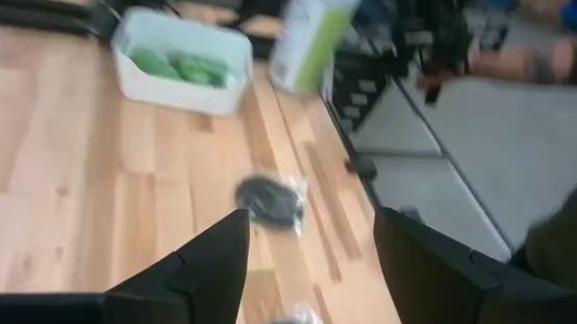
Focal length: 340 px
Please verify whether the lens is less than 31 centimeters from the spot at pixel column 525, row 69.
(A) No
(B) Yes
A
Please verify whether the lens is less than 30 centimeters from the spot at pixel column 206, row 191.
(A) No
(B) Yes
A
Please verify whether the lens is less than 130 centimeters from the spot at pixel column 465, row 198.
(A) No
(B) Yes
A
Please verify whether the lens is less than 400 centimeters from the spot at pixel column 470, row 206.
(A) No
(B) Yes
B
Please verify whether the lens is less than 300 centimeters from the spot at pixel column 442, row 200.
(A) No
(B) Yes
B
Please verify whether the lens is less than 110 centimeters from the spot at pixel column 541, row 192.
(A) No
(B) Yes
A
